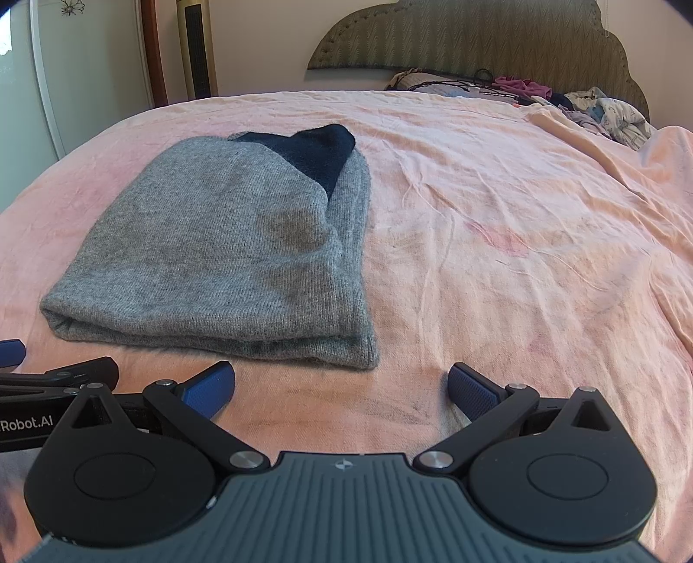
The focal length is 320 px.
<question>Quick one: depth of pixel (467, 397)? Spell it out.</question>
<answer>One hundred eight millimetres</answer>
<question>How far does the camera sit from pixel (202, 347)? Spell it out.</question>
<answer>One hundred fifty millimetres</answer>
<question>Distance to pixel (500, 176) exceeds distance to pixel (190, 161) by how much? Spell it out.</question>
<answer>Sixty-eight millimetres</answer>
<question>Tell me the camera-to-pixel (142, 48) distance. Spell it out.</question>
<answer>Nine hundred seventy millimetres</answer>
